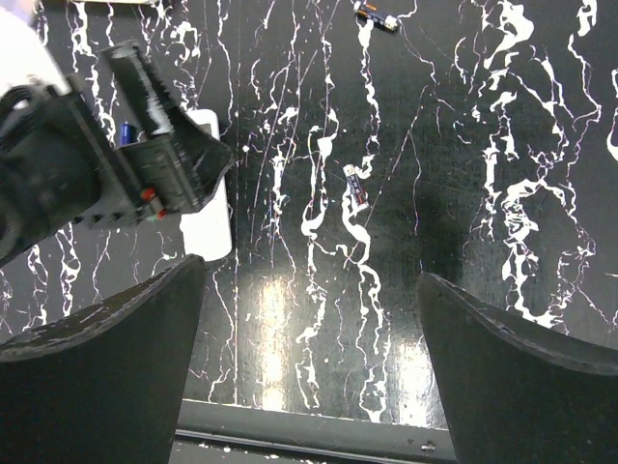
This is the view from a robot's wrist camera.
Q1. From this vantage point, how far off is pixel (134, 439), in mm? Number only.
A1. 89

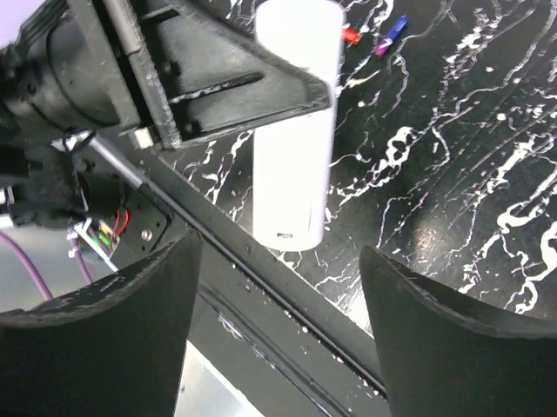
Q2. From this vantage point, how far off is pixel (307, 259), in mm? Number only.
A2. 392

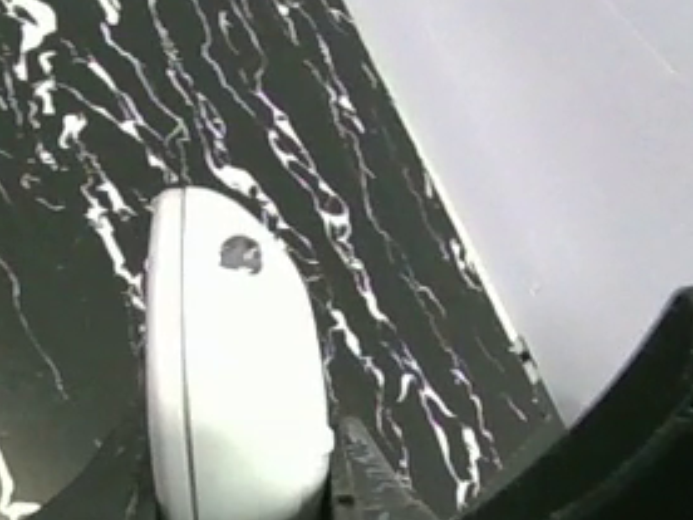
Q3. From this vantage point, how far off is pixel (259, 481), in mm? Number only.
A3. 102

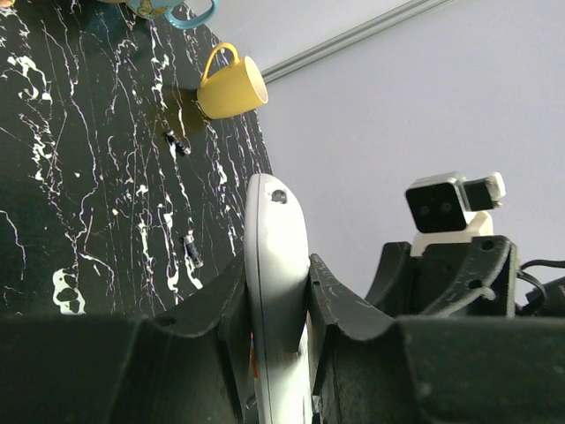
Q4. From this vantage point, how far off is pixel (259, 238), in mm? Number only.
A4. 99

